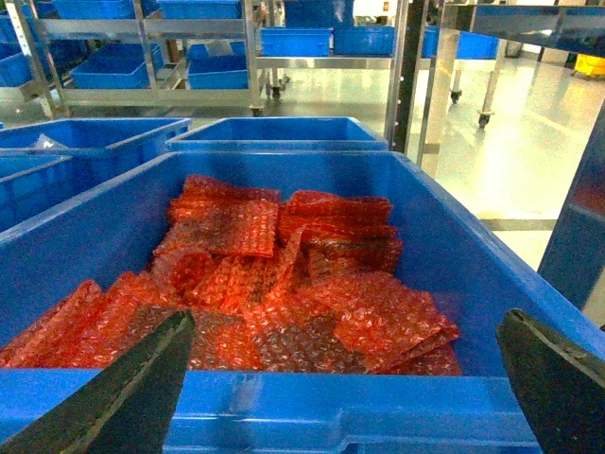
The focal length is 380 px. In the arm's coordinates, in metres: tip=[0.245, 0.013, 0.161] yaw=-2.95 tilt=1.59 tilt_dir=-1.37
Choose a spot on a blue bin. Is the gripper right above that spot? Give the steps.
Blue bin: pixel (311, 407)
Going straight down, the gripper lands at: (336, 425)
Error right in the picture ≈ -0.009 m
Error up in the picture ≈ 0.006 m
Picture right, in the arm's axes = (cos(yaw), sin(yaw)) = (cos(-2.95), sin(-2.95)) = (-0.982, -0.190)
Picture up, in the arm's axes = (-sin(yaw), cos(yaw)) = (0.190, -0.982)
Move = error right × picture right + error up × picture up = -0.009 × (-0.982, -0.190) + 0.006 × (0.190, -0.982) = (0.010, -0.004) m
Target = tip + move = (0.245, 0.013) + (0.010, -0.004) = (0.255, 0.009) m
Length of the move = √(0.010² + (-0.004)²) = 0.011 m
Lined up (within 0.02 m)? 0.011 < 0.02, so yes
